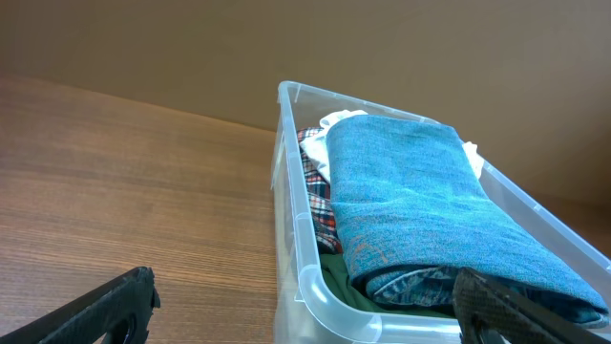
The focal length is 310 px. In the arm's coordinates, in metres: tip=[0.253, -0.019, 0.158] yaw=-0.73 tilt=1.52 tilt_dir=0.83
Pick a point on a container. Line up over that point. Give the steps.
Container: at (317, 319)
Spot straight below the gripper: below the image
Error right in the image ≈ 0.020 m
Error up in the image ≈ 0.023 m
Image right, in the arm's axes = (cos(yaw), sin(yaw)) = (cos(-0.73), sin(-0.73)) = (0.745, -0.667)
Image up, in the arm's axes = (-sin(yaw), cos(yaw)) = (0.667, 0.745)
Move = error right × image right + error up × image up = 0.020 × (0.745, -0.667) + 0.023 × (0.667, 0.745) = (0.030, 0.004) m
Target = tip + move = (0.253, -0.019) + (0.030, 0.004) = (0.283, -0.015) m
Length of the move = √(0.030² + 0.004²) = 0.030 m
Already lined up (within 0.02 m)? 0.030 ≥ 0.02, so no
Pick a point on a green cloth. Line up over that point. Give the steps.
Green cloth: at (336, 276)
Spot straight below the gripper: below the image
Error right in the image ≈ 0.054 m
Error up in the image ≈ 0.100 m
Image right, in the arm's axes = (cos(yaw), sin(yaw)) = (cos(-0.73), sin(-0.73)) = (0.745, -0.667)
Image up, in the arm's axes = (-sin(yaw), cos(yaw)) = (0.667, 0.745)
Move = error right × image right + error up × image up = 0.054 × (0.745, -0.667) + 0.100 × (0.667, 0.745) = (0.107, 0.038) m
Target = tip + move = (0.253, -0.019) + (0.107, 0.038) = (0.360, 0.019) m
Length of the move = √(0.107² + 0.038²) = 0.114 m
Already lined up (within 0.02 m)? 0.114 ≥ 0.02, so no
